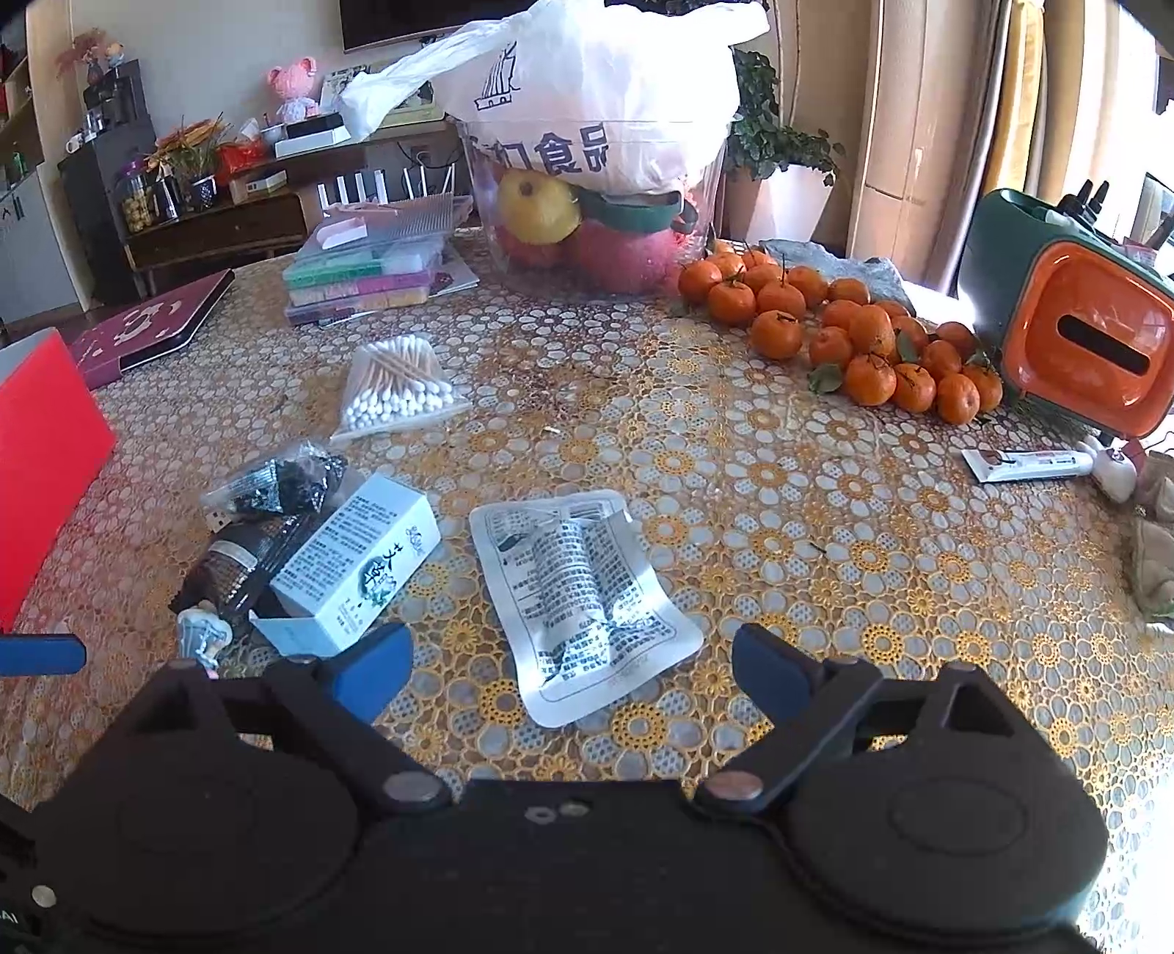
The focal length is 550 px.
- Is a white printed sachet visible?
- yes
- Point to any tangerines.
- x=838, y=336
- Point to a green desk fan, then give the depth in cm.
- not in this picture
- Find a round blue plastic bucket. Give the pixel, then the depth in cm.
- not in the image
